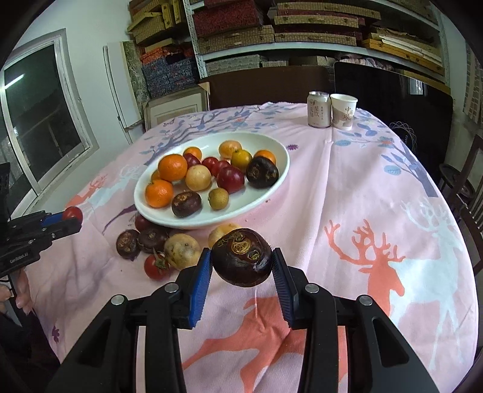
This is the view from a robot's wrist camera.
To focus on the dark purple fruit at pixel (240,257) instead of the paper cup, should a photographer set the lens farther or nearer? Answer: nearer
If the dark purple fruit at pixel (240,257) were turned to face the paper cup, would it be facing to the right or left in the photo? Answer: right
Would sliding the dark purple fruit at pixel (240,257) leftward in the image start closing the horizontal gap to the paper cup? Answer: no
Is `depth(the dark purple fruit at pixel (240,257)) - depth(the paper cup)` negative or positive? Answer: negative
